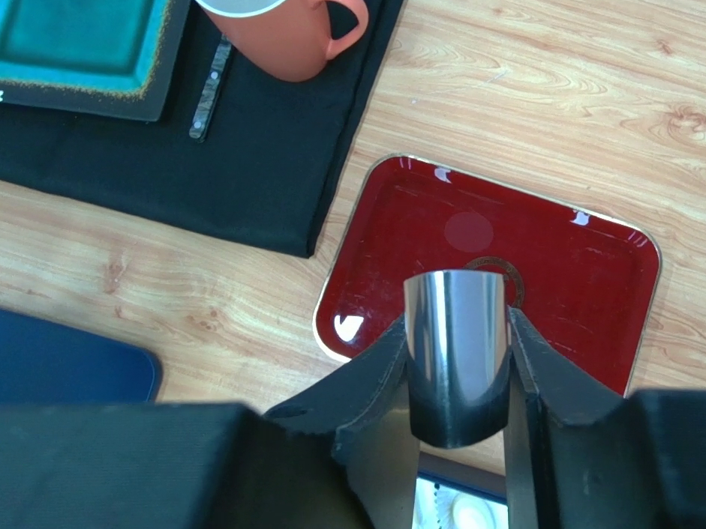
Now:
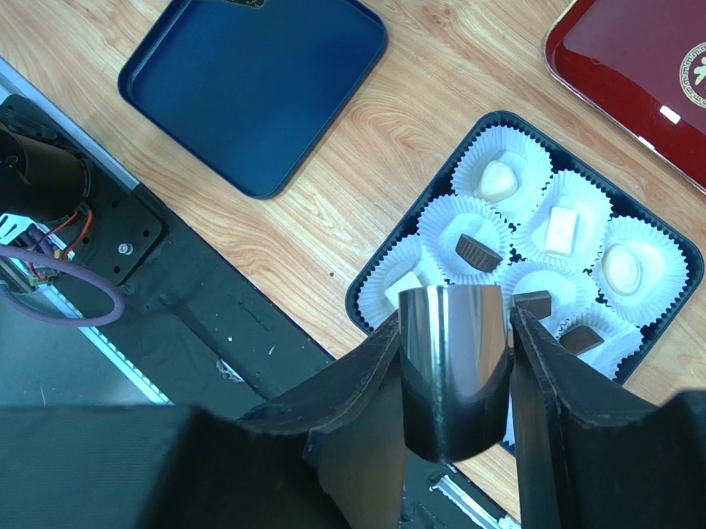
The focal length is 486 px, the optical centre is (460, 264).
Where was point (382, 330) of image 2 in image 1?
on the gripper
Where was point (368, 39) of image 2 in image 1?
[139, 375]
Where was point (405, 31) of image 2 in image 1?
[178, 348]
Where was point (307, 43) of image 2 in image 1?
[76, 395]
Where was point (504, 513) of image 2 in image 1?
out of view
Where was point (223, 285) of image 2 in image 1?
out of view
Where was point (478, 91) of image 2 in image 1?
[271, 385]
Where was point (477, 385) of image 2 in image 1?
moved
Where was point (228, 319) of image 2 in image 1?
out of view
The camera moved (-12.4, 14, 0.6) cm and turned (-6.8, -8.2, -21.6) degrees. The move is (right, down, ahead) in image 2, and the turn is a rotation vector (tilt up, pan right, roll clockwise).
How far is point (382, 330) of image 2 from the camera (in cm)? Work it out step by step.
Match in image 1: it moves with the camera, so can't triangulate
Depth by eye ≈ 12.3 cm
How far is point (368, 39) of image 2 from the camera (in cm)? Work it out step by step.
Match in image 1: (139, 375)
Lens distortion: small
With the camera's turn undone = (139, 375) rotated by (6.8, 8.2, 21.6) degrees = (225, 208)
Shift in y = 208 - 39 = 169 px
Pixels from centre = 208 - 264 = -56 px
Depth = (focal length · move down - pixels from centre · move ahead) / shift = (486 · 14 - (-56) · 0.6) / 169 = (6804 - (-33.6)) / 169 = 6837.6 / 169 = 40.5 cm
